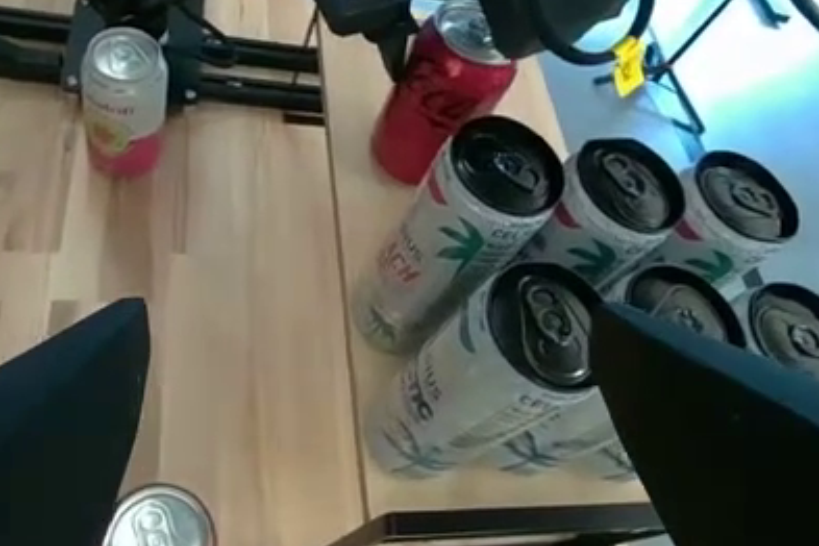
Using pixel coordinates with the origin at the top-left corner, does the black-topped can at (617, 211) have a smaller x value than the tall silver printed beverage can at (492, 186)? no
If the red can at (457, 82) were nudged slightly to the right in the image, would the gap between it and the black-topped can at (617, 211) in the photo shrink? yes
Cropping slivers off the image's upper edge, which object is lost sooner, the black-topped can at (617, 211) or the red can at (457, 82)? the red can
